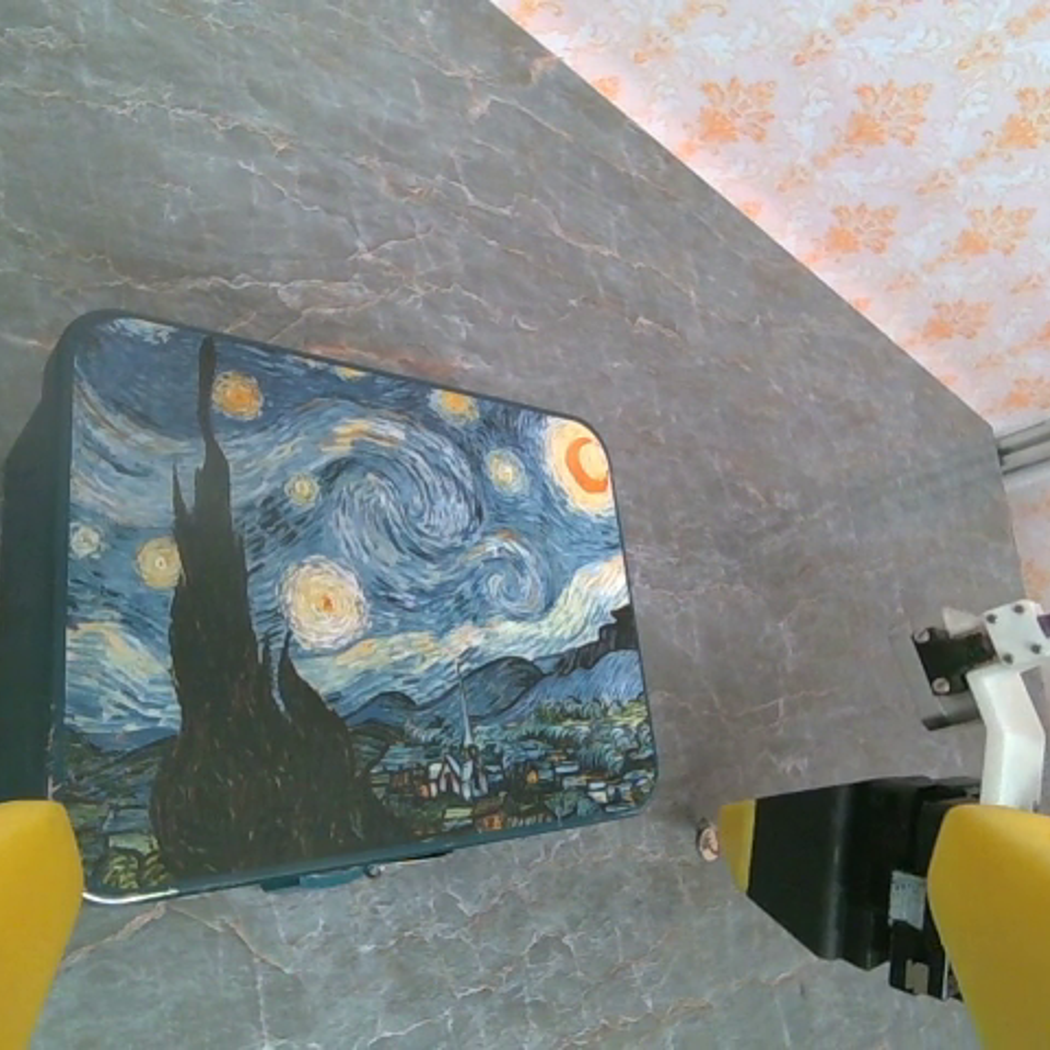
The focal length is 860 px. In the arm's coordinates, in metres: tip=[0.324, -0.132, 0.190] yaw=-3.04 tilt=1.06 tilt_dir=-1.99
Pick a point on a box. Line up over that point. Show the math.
Box: at (316, 613)
Going straight down, the gripper lands at: (155, 867)
Error right in the image ≈ 0.030 m
Error up in the image ≈ 0.057 m
Image right, in the arm's axes = (cos(yaw), sin(yaw)) = (cos(-3.04), sin(-3.04)) = (-0.995, -0.101)
Image up, in the arm's axes = (-sin(yaw), cos(yaw)) = (0.101, -0.995)
Move = error right × image right + error up × image up = 0.030 × (-0.995, -0.101) + 0.057 × (0.101, -0.995) = (-0.024, -0.060) m
Target = tip + move = (0.324, -0.132) + (-0.024, -0.060) = (0.300, -0.192) m
Length of the move = √((-0.024)² + (-0.060)²) = 0.065 m
Lined up already (within 0.02 m)? 0.065 ≥ 0.02, so no
